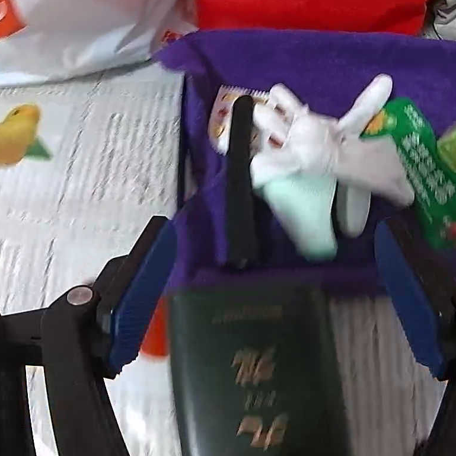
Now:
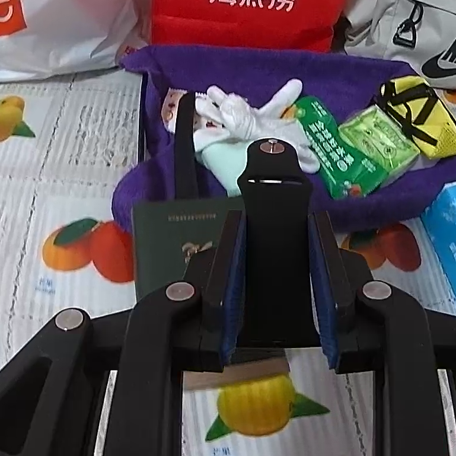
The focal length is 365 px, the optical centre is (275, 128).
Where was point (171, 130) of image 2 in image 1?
[222, 149]
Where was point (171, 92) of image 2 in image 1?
[223, 93]
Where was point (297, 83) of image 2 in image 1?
[386, 82]
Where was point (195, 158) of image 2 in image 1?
[253, 195]
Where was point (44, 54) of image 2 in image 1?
[56, 54]
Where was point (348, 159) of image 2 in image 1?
[449, 188]
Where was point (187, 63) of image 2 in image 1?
[240, 55]
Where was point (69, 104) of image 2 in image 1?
[93, 112]
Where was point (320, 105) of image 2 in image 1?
[415, 112]
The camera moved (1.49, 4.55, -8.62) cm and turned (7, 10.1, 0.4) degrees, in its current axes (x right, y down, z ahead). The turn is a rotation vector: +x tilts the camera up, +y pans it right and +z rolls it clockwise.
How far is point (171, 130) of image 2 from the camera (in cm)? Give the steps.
In image 1: (222, 149)
Lens distortion: small
Without the rotation = (222, 149) rotated by (-7, -10.1, -0.4) degrees = (153, 197)
Disparity in y = 197 - 130 = 67 px
Pixels from centre = 197 - 128 = 69 px
Depth = (focal length * move down - pixels from centre * move ahead) / disparity = (365 * 4.55 - 69 * (-8.62)) / 67 = (1660.75 - (-594.78)) / 67 = 2255.53 / 67 = 33.7 cm
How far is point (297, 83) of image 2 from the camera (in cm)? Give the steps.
In image 1: (386, 82)
Lens distortion: small
Without the rotation = (386, 82) rotated by (-7, -10.1, -0.4) degrees = (318, 127)
Disparity in y = 127 - 83 = 44 px
Pixels from centre = 127 - 128 = -1 px
Depth = (focal length * move down - pixels from centre * move ahead) / disparity = (365 * 4.55 - (-1) * (-8.62)) / 44 = (1660.75 - 8.62) / 44 = 1652.13 / 44 = 37.5 cm
